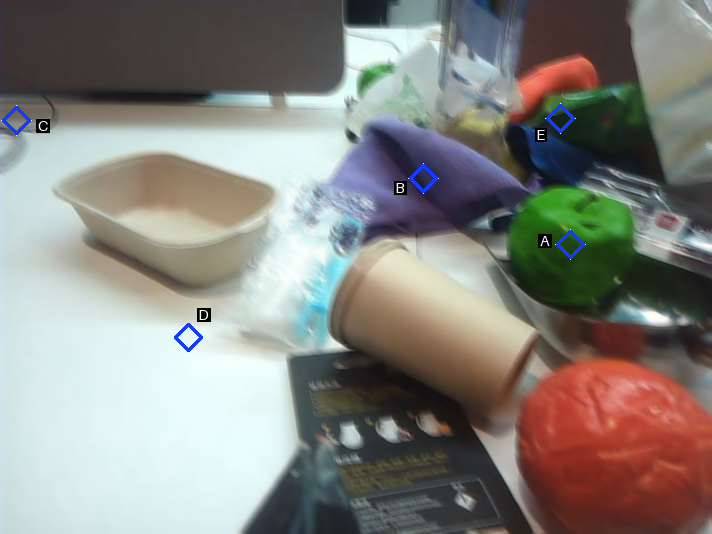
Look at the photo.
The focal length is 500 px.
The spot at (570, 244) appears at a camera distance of 32.0 cm.
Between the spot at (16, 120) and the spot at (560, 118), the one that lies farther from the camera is the spot at (16, 120).
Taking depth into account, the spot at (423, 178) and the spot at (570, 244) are 16.0 cm apart.
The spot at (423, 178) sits 44.4 cm from the camera.
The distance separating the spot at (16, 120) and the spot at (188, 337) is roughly 59.4 cm.
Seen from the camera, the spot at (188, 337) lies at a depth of 33.5 cm.
